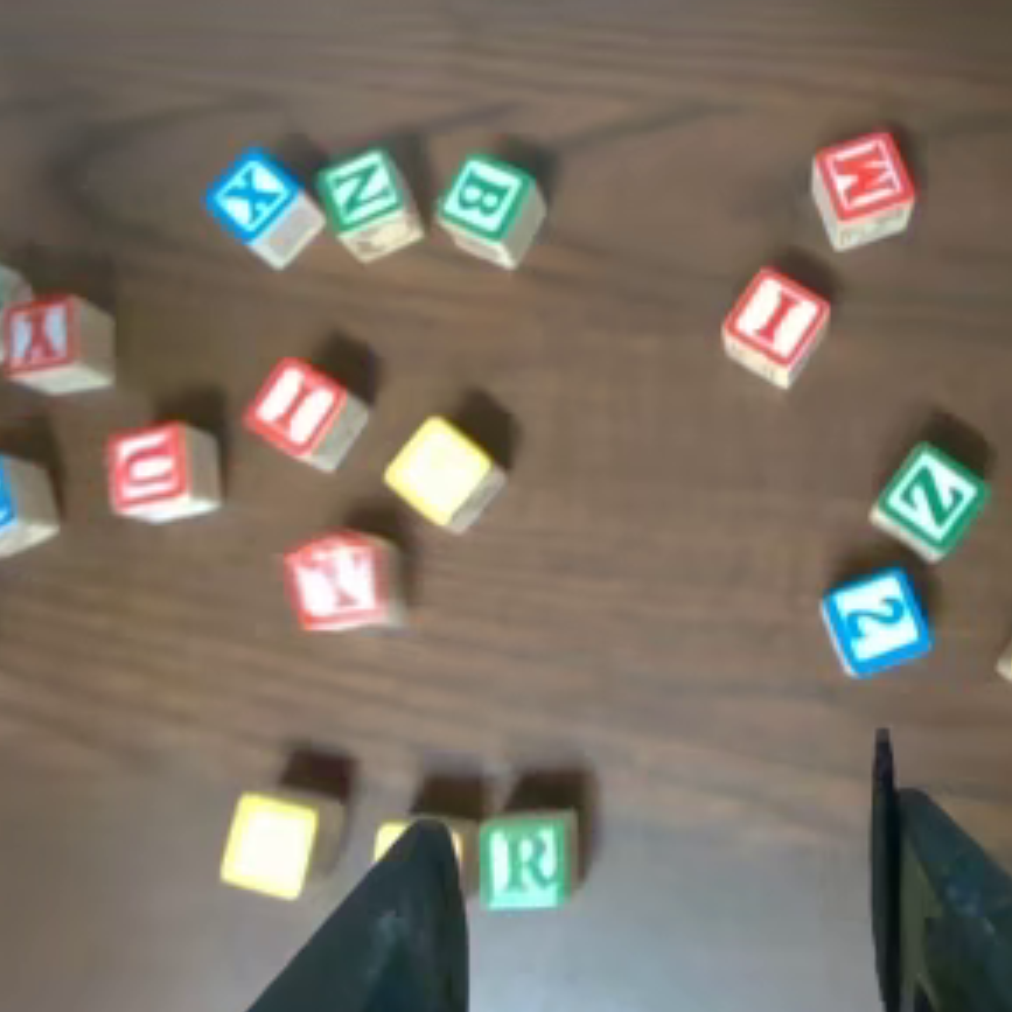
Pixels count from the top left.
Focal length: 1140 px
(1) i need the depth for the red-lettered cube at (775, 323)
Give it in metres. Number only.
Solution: 0.414
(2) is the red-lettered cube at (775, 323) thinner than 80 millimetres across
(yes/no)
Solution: yes
